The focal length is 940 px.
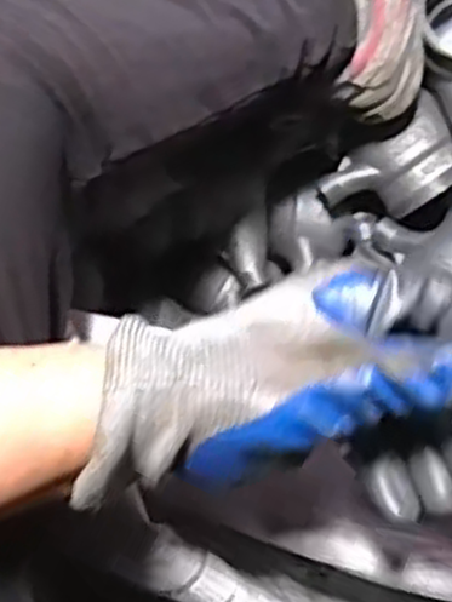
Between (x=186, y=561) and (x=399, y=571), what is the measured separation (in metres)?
0.098

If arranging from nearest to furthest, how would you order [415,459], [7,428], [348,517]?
[7,428]
[415,459]
[348,517]

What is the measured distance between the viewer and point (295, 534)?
44.5cm

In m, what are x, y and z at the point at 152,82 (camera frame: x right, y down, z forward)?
(-0.035, -0.104, 0.441)

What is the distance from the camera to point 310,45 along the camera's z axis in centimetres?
54.8

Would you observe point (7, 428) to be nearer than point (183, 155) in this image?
Yes

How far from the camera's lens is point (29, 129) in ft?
1.202

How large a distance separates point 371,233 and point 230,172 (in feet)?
0.432

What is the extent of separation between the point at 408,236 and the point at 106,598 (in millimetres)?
406

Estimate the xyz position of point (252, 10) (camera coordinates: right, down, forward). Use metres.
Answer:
(0.015, -0.158, 0.506)

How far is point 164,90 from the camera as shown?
450 mm

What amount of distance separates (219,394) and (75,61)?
0.562 feet

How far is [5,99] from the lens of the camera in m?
0.352

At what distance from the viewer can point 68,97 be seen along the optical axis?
0.386 meters

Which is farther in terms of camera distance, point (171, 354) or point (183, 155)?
point (183, 155)

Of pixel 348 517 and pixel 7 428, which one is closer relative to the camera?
pixel 7 428

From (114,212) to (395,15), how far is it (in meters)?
0.219

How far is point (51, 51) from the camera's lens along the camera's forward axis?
0.382 m

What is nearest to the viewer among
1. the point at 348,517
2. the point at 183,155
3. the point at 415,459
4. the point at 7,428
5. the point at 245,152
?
the point at 7,428

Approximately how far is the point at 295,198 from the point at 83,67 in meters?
0.366

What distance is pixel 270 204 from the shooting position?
74.1cm

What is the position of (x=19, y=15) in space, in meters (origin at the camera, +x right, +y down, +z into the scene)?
(-0.084, -0.116, 0.373)

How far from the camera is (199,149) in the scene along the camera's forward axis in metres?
0.602
